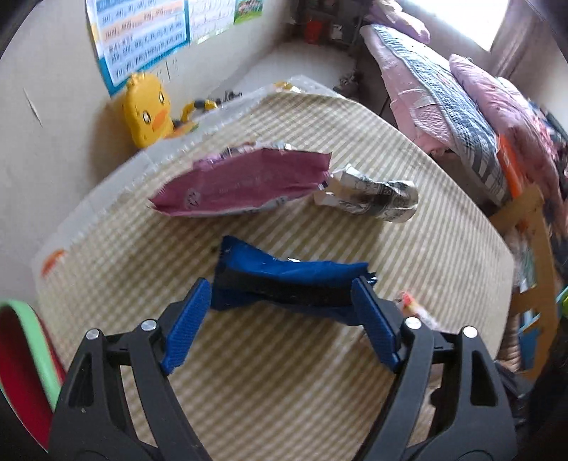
Question: How far is pixel [356, 220] from pixel [233, 359]? I need it in mm. Digits only.
Answer: 167

Question: At what distance from the camera does pixel [356, 220] appear? I need it in mm. Digits only.
Answer: 207

Question: How far from the camera would you say pixel [197, 397] is? I need it in mm. Digits only.
Answer: 119

Question: Does pixel [233, 359] appear deeper in the image than pixel [209, 256]?
Answer: no

Question: I want to know how far pixel [433, 273] is from pixel [263, 246]. I need it in mm. Digits only.
Answer: 184

Question: Along the viewing direction, how far away is pixel [358, 191]? I need it in mm. Digits only.
Answer: 180

